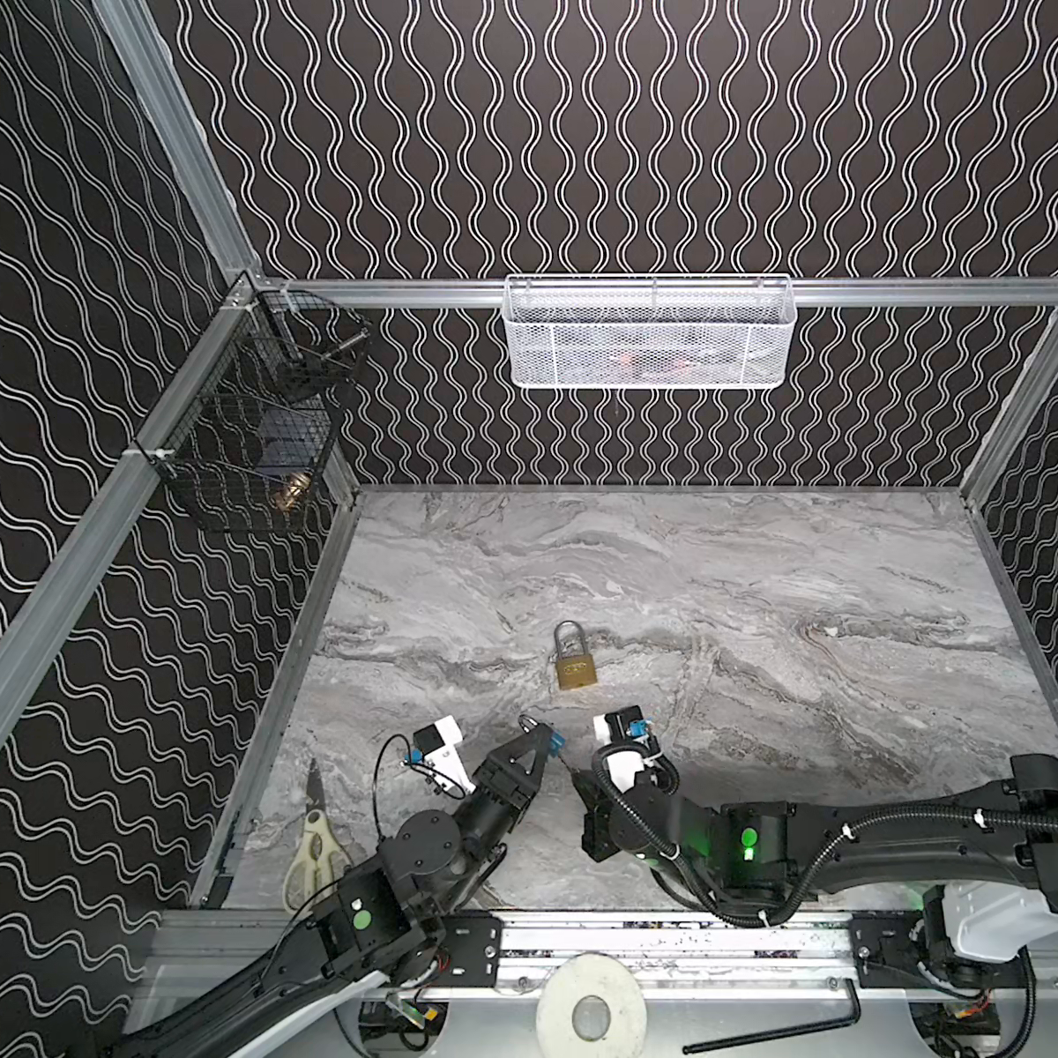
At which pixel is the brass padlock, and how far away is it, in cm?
(572, 669), 98.2 cm
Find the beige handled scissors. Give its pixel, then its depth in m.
(321, 860), 0.823 m
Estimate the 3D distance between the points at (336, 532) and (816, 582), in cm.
87.9
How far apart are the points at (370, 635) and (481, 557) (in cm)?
21.9
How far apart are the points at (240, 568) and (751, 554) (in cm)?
79.7
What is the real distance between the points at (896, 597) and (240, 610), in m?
1.000
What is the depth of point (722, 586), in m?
1.092
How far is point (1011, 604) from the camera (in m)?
1.128
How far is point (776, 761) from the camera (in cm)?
91.4
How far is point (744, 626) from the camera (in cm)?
105.0
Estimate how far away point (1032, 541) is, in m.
1.093
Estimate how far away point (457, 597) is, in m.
1.083
